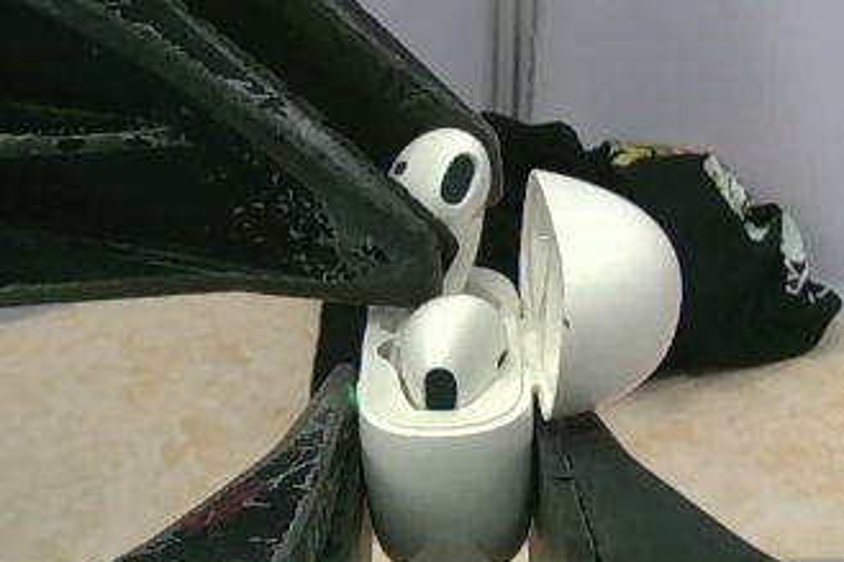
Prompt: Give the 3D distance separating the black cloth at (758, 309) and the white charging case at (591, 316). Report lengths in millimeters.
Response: 560

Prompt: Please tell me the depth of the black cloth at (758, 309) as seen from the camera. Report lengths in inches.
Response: 25.5

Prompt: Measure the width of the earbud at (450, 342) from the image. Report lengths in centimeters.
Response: 1.4

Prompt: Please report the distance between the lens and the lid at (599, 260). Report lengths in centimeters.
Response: 11.5

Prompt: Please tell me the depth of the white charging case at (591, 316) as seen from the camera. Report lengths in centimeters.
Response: 11.2

